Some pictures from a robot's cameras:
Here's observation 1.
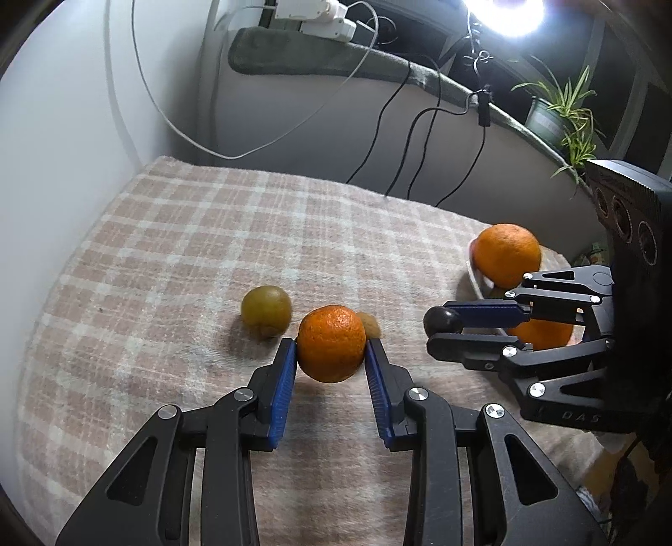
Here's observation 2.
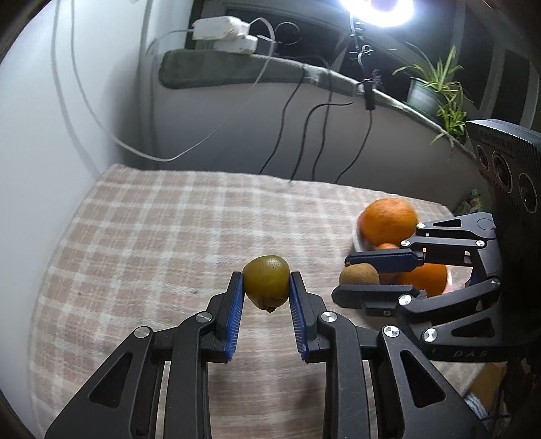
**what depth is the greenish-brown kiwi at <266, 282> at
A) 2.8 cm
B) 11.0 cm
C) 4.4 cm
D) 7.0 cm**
B)

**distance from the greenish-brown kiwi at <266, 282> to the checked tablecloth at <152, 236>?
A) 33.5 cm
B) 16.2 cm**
B)

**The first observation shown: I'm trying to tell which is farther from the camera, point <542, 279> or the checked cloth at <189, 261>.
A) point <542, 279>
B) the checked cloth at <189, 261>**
B)

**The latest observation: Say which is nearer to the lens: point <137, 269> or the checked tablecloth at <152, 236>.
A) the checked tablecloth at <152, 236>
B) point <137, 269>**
B)

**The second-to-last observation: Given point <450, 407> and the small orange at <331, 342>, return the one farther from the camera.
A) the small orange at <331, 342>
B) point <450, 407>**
A)

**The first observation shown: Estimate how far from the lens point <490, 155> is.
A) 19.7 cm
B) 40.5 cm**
B)

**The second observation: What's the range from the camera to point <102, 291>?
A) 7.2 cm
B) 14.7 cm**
B)

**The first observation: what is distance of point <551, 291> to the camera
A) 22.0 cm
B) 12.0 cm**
B)

